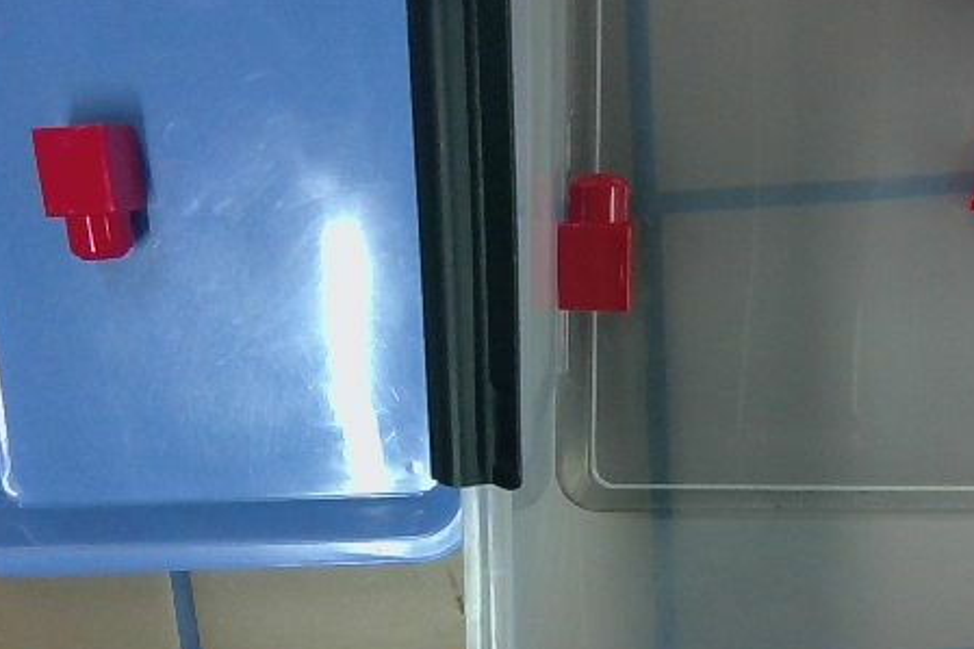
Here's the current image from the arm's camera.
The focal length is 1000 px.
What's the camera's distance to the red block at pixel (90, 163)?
Approximately 42.6 cm.
